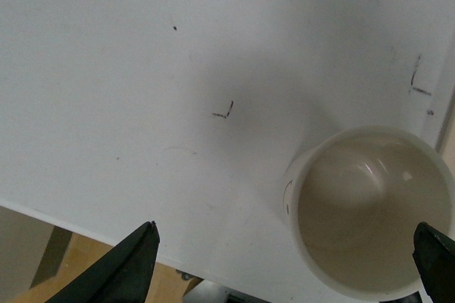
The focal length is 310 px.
left/right shift for the mug at 376,209: right: 9.0cm
the mug at 376,209 forward offset from the gripper tips along the gripper's pointing direction: 11.6cm
